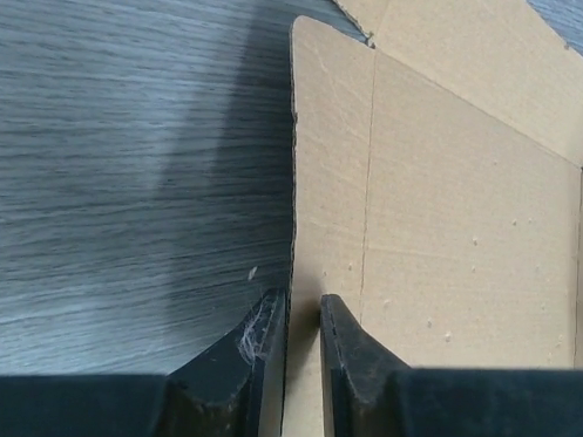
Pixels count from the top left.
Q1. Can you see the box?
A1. Yes.

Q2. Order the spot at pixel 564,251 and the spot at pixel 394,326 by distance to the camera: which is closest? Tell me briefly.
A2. the spot at pixel 394,326

